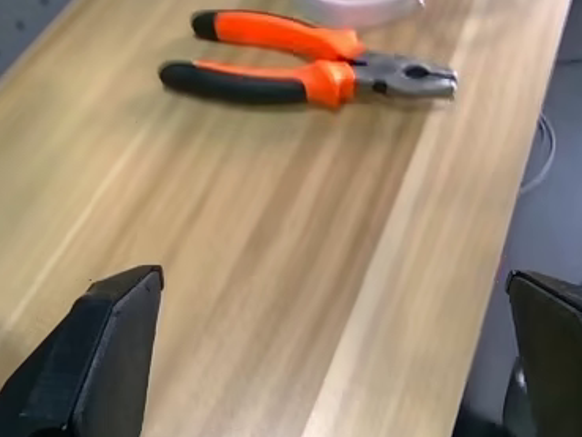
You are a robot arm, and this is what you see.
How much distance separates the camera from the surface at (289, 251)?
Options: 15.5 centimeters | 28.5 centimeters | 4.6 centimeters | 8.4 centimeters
28.5 centimeters
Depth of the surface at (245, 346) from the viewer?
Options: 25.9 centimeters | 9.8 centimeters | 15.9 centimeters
25.9 centimeters
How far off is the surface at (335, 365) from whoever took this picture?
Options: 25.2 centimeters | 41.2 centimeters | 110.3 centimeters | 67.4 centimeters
25.2 centimeters
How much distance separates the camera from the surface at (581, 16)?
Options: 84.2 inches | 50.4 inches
50.4 inches
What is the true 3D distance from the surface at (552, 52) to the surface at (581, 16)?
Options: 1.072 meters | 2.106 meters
1.072 meters
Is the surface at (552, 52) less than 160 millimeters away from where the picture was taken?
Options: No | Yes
No
